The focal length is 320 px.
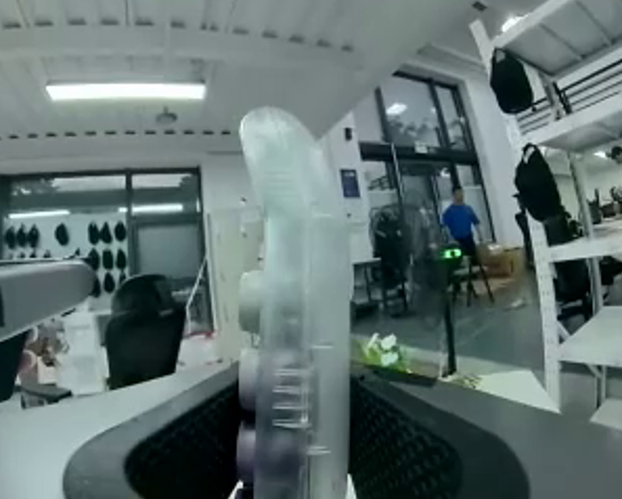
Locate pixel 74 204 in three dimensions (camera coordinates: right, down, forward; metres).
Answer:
(-2.907, -0.491, 3.290)

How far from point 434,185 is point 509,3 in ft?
12.227

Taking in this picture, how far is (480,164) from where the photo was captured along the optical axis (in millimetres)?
6143

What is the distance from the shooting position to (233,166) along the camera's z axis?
3.922 m

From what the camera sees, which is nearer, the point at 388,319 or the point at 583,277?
the point at 583,277

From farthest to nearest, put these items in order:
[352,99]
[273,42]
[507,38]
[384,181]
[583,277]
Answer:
[384,181] > [352,99] > [273,42] > [583,277] > [507,38]

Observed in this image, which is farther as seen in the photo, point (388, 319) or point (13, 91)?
point (388, 319)

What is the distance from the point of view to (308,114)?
11.296ft

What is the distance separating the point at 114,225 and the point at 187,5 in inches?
109.46

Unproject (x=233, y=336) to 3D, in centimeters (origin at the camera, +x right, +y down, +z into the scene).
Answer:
(-82.2, 94.2, 331.3)

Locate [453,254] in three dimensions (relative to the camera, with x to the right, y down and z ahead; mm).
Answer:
(745, 38, 1588)

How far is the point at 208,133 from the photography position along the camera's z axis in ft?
12.135

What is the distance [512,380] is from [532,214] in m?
0.615

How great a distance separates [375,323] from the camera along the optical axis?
12.438ft

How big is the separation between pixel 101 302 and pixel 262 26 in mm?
3430

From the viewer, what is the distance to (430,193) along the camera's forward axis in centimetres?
568.2

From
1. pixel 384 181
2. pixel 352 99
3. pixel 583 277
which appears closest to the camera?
pixel 583 277

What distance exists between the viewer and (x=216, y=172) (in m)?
3.826

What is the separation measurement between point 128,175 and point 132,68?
5.722 ft

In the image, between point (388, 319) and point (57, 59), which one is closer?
point (57, 59)

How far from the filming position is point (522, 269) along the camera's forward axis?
5417mm

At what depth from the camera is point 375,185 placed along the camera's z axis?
17.084 feet

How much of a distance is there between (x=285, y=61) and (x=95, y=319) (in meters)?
3.238
